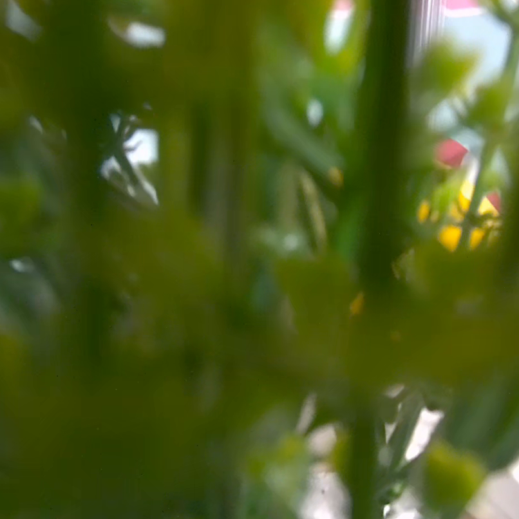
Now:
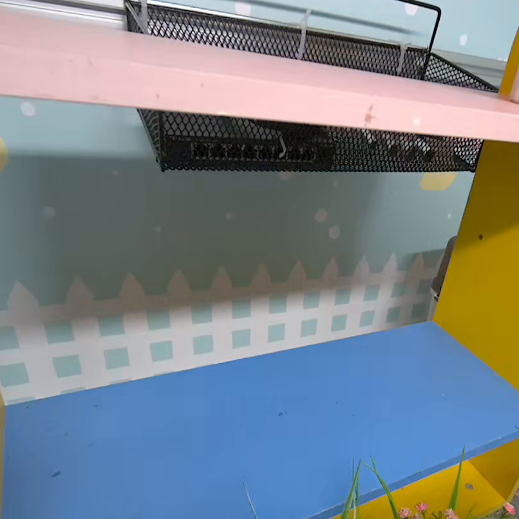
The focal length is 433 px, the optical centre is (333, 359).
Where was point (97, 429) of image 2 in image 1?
out of view
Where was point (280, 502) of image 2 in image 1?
out of view
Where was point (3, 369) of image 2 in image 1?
out of view
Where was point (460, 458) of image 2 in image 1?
out of view
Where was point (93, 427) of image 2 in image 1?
out of view
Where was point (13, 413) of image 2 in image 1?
out of view
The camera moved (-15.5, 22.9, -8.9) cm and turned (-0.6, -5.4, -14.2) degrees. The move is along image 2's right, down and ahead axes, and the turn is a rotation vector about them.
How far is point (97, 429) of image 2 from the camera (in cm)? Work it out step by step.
Same point in image 1: out of view, so can't triangulate
Depth ~ 36.6 cm
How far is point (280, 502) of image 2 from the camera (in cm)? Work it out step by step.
Same point in image 1: out of view, so can't triangulate
Depth ~ 33.4 cm
